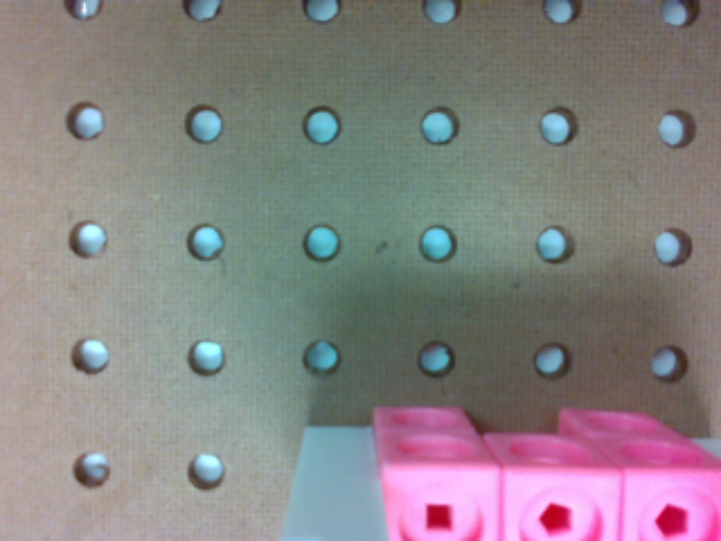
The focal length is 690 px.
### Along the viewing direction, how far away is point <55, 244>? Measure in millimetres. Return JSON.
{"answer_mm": 151}

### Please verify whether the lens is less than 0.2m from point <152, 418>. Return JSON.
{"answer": true}

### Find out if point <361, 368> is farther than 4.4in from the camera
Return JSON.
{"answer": true}

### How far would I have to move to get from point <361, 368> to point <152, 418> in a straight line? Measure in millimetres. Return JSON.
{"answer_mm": 47}

